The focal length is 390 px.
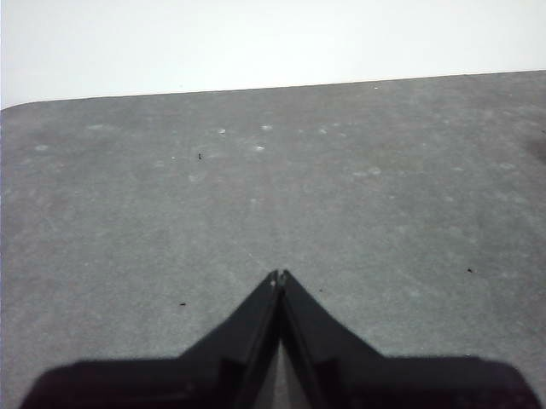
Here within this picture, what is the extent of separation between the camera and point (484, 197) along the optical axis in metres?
0.394

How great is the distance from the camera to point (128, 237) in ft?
1.156

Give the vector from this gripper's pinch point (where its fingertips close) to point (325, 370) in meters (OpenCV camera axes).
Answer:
(0.008, 0.001, -0.067)

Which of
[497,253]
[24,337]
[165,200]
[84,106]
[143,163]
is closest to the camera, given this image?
[24,337]

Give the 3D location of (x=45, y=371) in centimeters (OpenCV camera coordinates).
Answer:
(-14.4, 10.2, 23.9)

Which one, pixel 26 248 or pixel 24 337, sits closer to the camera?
pixel 24 337

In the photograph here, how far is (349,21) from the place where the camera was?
27.26 inches

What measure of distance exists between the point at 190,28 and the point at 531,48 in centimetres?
65.5

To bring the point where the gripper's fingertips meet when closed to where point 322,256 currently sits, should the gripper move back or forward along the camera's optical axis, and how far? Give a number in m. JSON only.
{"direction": "forward", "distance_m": 0.191}

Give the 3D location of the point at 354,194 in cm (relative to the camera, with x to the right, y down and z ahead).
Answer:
(7.8, -1.1, 40.5)

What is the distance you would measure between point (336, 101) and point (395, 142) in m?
0.186

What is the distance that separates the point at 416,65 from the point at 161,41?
18.73 inches

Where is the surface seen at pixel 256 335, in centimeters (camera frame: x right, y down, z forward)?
(-0.5, 2.9, 8.7)

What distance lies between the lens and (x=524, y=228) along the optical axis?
349 millimetres

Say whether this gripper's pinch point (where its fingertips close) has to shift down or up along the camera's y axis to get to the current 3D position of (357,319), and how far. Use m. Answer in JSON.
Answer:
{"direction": "down", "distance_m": 0.052}

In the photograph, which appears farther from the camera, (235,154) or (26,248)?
(235,154)

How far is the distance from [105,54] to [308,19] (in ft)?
1.172

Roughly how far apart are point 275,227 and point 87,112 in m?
0.460

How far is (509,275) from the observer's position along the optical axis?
300 millimetres

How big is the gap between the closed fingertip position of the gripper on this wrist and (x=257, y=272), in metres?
0.180

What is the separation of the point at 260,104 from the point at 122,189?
31.4cm

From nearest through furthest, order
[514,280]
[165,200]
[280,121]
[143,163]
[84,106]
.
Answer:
[514,280] → [165,200] → [143,163] → [280,121] → [84,106]

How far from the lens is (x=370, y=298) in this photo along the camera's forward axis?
11.13 inches

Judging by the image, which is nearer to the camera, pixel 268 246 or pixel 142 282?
pixel 142 282

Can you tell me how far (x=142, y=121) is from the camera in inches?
23.81

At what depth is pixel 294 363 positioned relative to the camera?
0.309 ft

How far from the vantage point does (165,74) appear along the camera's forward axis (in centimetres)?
70.4
